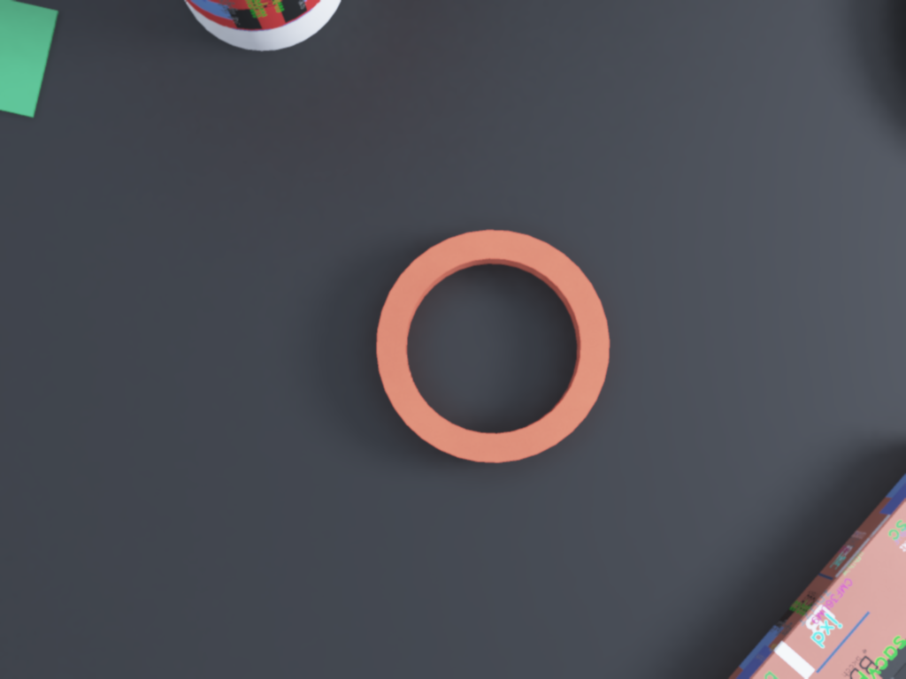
Q: What's the depth of pixel [402, 314] in this frame? Give it in centimetres.
A: About 81.0 cm
Q: Tell me the distance from the camera to pixel [902, 504]. Give it in centimetres.
A: About 79.4 cm
Q: From the camera's point of view, is pixel [821, 197] more than 100 cm away?
A: No
